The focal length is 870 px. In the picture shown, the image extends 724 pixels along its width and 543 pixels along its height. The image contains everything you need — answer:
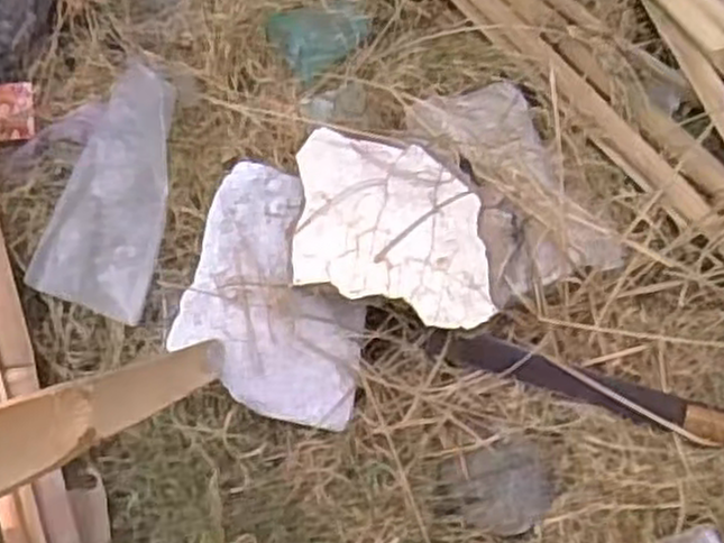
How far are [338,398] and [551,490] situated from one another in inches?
7.61

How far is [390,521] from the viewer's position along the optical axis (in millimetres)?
706

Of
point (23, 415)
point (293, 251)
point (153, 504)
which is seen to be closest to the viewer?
point (23, 415)

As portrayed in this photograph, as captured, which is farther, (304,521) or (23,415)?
(304,521)

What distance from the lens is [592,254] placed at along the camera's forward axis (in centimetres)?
71.2

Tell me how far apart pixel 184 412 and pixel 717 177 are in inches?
20.31

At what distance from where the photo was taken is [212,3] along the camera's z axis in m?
0.853

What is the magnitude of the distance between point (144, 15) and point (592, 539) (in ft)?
2.123

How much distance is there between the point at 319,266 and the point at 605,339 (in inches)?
10.41

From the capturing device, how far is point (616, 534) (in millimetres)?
705

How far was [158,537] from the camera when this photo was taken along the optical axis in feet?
2.422

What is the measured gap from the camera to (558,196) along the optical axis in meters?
0.699

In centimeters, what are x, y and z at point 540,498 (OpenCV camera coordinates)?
(14.5, 18.4, 71.1)

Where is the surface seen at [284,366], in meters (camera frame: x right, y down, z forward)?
(-0.061, 0.075, 0.695)

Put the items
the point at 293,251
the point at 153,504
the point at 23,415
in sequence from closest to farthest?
the point at 23,415
the point at 293,251
the point at 153,504

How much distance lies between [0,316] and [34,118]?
0.678ft

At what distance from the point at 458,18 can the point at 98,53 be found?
0.354 metres

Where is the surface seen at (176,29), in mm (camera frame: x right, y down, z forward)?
(-184, -241, 860)

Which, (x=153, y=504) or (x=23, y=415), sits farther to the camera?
(x=153, y=504)

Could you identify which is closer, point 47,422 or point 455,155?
point 47,422

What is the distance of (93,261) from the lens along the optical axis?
76.3cm

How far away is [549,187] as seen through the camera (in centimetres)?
69.0

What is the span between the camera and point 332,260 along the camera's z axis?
657 mm
